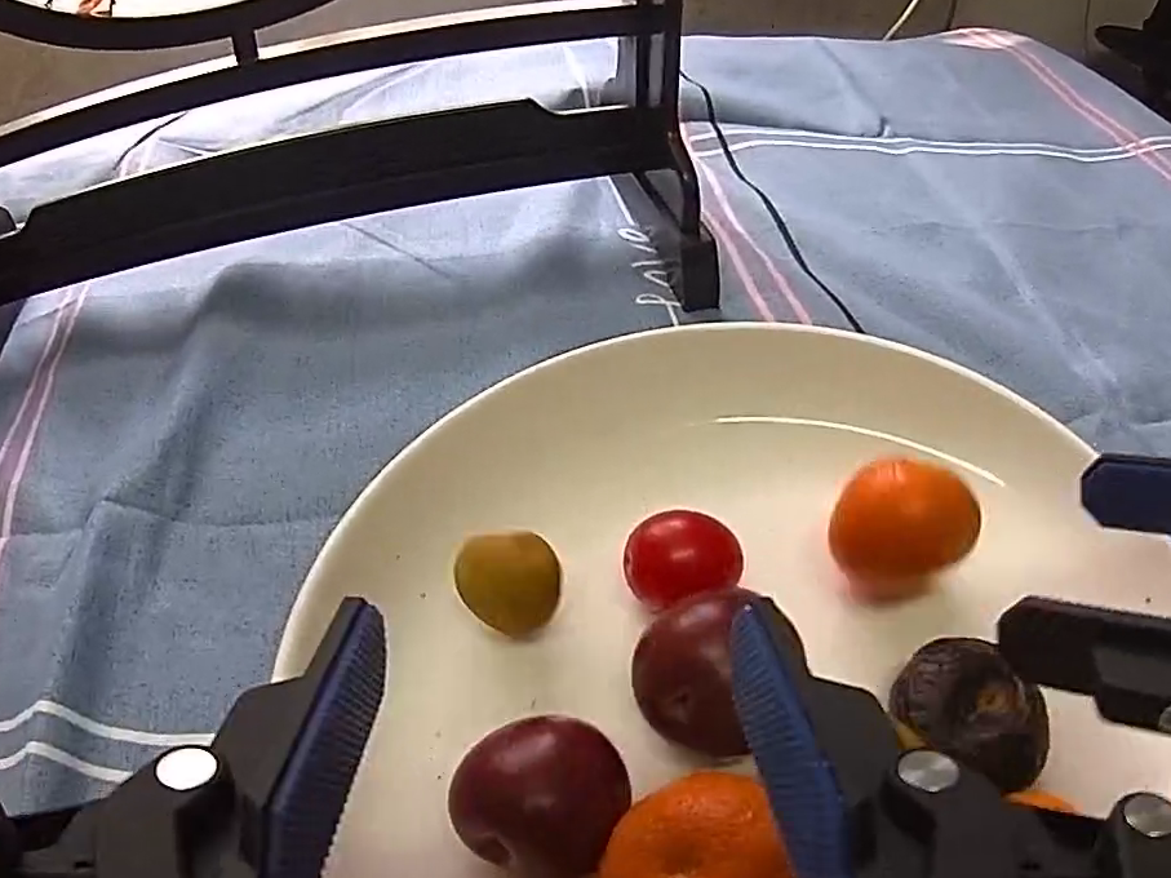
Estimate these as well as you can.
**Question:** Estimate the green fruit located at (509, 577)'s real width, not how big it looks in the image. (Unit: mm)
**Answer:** Probably around 28 millimeters.

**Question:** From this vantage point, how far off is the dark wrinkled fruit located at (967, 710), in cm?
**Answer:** It's about 16.3 centimeters away.

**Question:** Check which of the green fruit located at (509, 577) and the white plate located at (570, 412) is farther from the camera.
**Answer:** The more distant is the white plate.

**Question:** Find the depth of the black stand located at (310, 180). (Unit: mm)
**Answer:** The camera is 321 millimeters from the black stand located at (310, 180).

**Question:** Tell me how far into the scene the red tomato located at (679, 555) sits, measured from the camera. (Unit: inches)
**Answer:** Looks like 7.8 inches.

